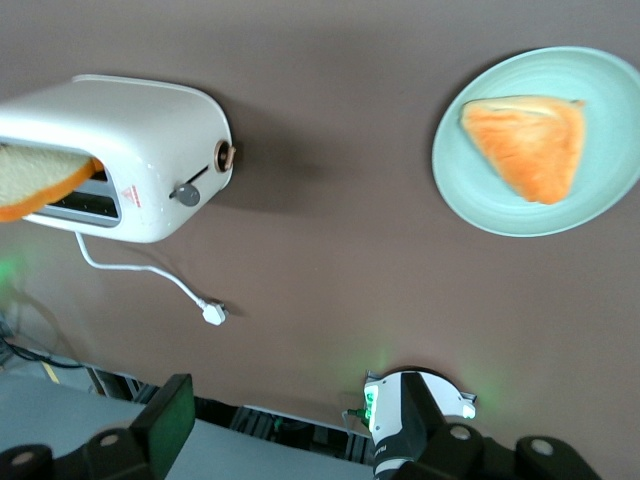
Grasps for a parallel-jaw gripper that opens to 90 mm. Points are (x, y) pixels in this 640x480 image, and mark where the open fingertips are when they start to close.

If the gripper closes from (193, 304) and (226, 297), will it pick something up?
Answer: Yes

